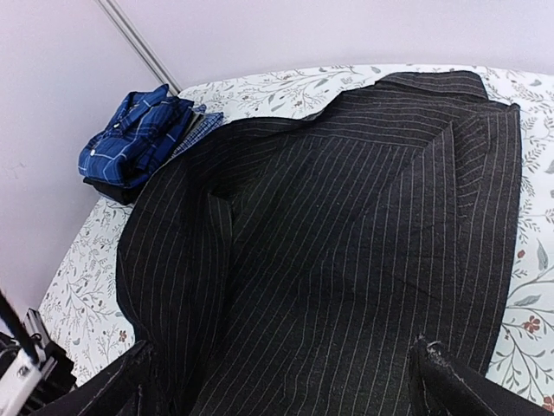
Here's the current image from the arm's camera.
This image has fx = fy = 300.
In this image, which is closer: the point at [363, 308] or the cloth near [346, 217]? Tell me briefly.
The point at [363, 308] is closer to the camera.
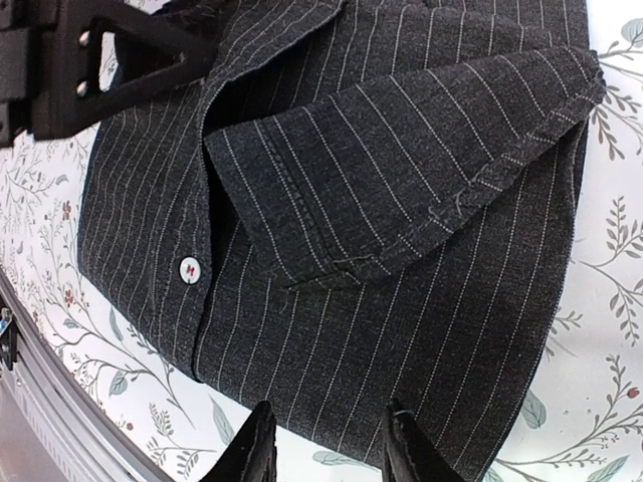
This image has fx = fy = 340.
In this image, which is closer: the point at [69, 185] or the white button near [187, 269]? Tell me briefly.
The white button near [187, 269] is closer to the camera.
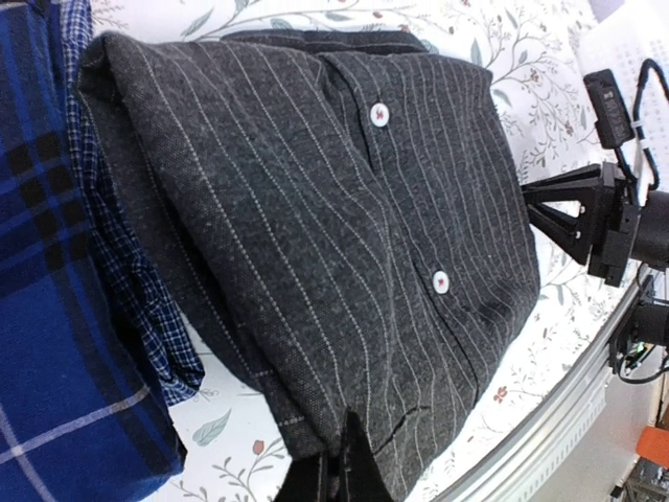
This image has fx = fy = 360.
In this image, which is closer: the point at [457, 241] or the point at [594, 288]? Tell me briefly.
The point at [457, 241] is closer to the camera.
